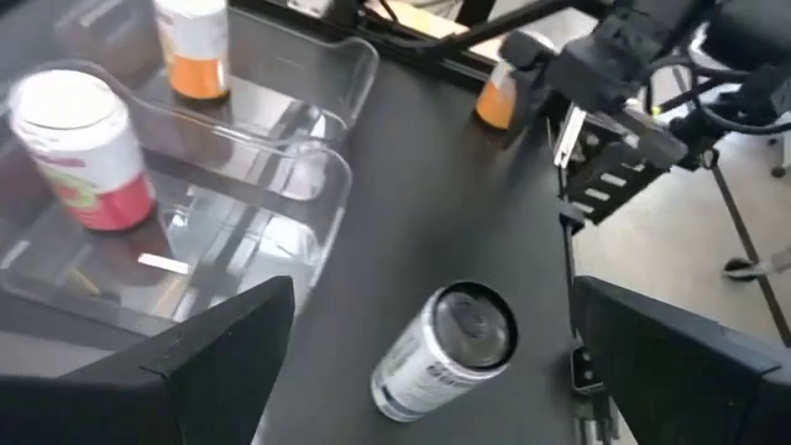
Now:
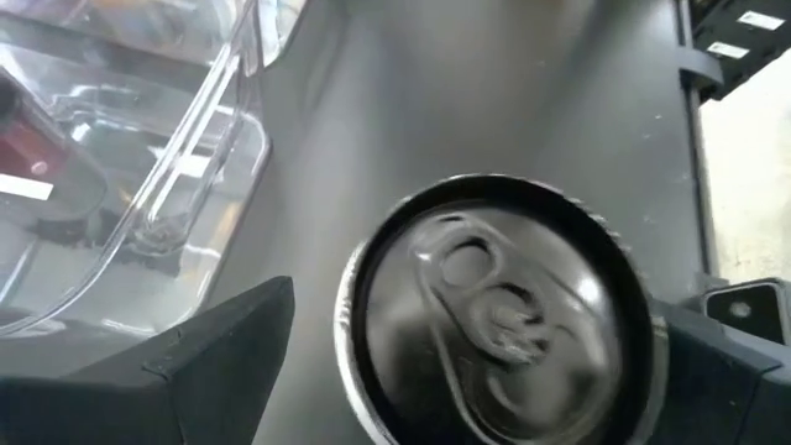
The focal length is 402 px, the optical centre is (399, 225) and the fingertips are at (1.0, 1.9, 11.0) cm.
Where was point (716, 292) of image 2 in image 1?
[575, 348]
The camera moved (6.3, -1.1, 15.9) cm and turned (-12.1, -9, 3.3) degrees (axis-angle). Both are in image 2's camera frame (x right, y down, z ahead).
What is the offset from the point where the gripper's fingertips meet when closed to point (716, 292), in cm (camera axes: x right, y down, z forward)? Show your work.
In image 1: (575, 348)
Lens distortion: small
Corrected for the turn = (575, 348) rotated by (12.1, 9, -3.3) degrees = (652, 253)
Shift in x = 652 - 716 = -64 px
Pixels from centre = 652 - 399 = 253 px
Depth = (focal length * move right - pixels from centre * move ahead) / shift = (402 * 6.3 - 253 * 15.9) / (-64) = (2532.6 - 4022.7) / (-64) = -1490.1 / (-64) = 23.3 cm
Right of the camera ~ 18.7 cm
Down from the camera ~ 3.9 cm
From the fingertips = (right, down, depth) - fingertips = (18.7, 3.9, 23.3) - (1.0, 1.9, 11.0) = (17.7, 2.0, 12.3) cm
Between the fingers? no
